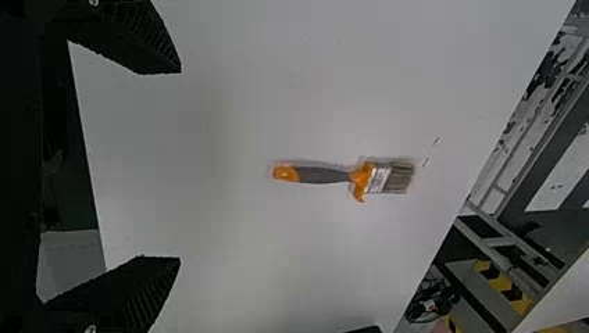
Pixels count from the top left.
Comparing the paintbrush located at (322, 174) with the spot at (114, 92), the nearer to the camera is the spot at (114, 92).
